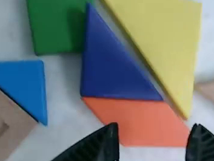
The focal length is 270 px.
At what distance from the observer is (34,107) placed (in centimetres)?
14.6

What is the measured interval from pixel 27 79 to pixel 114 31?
5.5cm

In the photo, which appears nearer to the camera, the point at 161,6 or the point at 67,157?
the point at 67,157

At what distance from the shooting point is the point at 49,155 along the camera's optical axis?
153mm

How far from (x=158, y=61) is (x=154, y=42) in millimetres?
11

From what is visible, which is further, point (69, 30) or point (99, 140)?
point (69, 30)

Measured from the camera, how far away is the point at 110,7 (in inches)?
6.04

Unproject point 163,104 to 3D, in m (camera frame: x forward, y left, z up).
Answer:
(0.154, -0.033, -0.014)

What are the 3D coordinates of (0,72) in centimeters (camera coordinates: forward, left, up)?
(14.4, 5.4, 0.4)

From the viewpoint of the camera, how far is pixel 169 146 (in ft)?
0.506

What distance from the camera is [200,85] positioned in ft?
0.523

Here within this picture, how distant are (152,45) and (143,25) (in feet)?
0.040

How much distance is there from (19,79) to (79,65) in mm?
32

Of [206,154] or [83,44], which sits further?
[83,44]

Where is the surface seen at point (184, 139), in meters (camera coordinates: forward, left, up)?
(0.155, -0.045, -0.034)

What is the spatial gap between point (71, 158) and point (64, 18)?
0.256 ft

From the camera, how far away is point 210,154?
97 millimetres

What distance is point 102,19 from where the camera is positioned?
14.8cm

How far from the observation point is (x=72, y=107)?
0.508 feet

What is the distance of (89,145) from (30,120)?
49 millimetres

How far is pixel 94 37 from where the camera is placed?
0.146m
